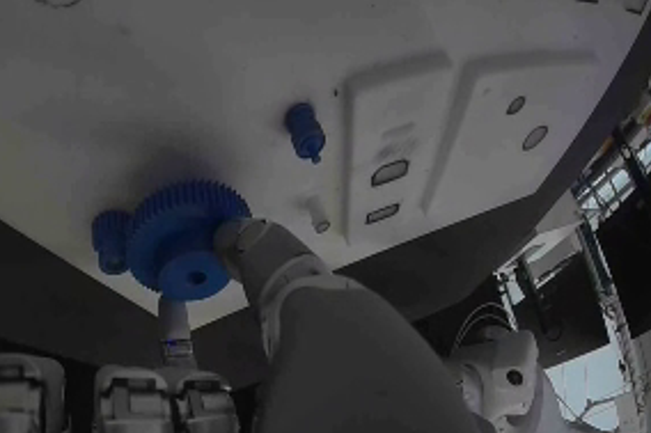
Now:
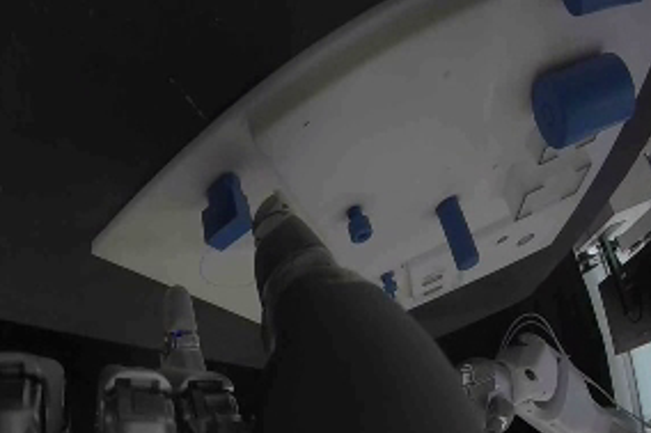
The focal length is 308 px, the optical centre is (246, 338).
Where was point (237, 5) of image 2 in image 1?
out of view
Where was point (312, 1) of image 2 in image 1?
out of view
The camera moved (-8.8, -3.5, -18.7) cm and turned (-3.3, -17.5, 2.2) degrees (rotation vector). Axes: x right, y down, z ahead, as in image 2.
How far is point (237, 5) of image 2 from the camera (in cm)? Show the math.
In image 1: out of view, so can't triangulate
Estimated depth ≈ 8.5 cm
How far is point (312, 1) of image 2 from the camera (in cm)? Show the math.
In image 1: out of view, so can't triangulate
Estimated depth ≈ 8.6 cm
